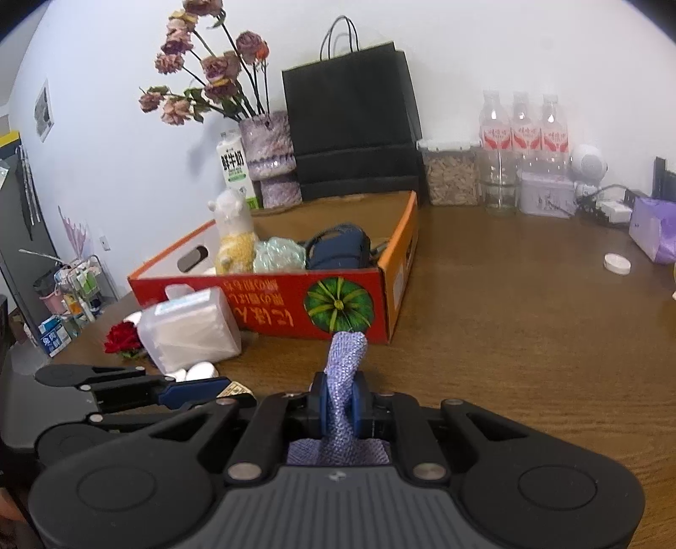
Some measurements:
What's the range from the camera to the spot at pixel 527,323 (centimeters)? Just the number.
24.6
Going by depth from the camera, is the spot at pixel 277,188 the nearer one relative to the spot at pixel 484,418?
no
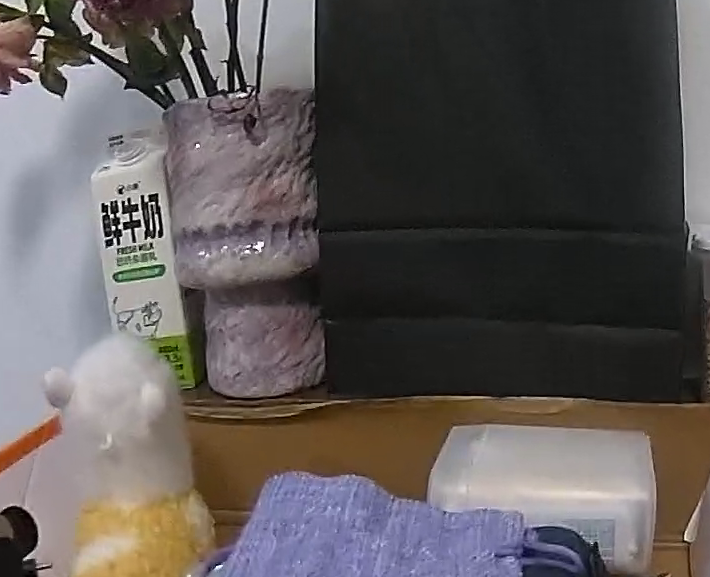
What's the range from the camera to the spot at pixel 477,515 (centimeters)? Just the number.
23.4
Going by depth from the camera, is the spot at pixel 98,406 the nearer one relative to the spot at pixel 523,279?
yes
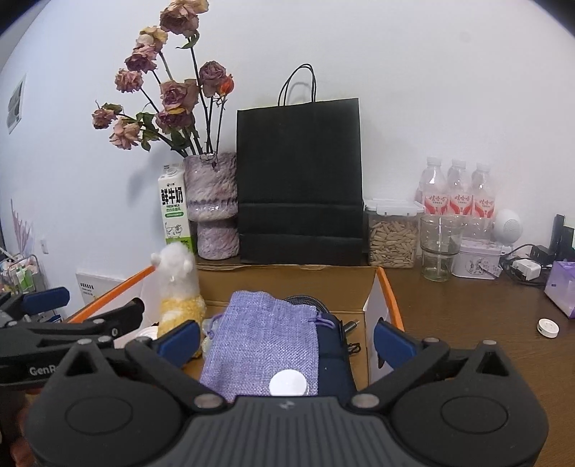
What's the range from the camera to the spot at pixel 364,162 (centimeters)? Just the number.
55.2
Going by depth from the camera, is the spot at pixel 416,206 the nearer one relative to the spot at pixel 144,156?
yes
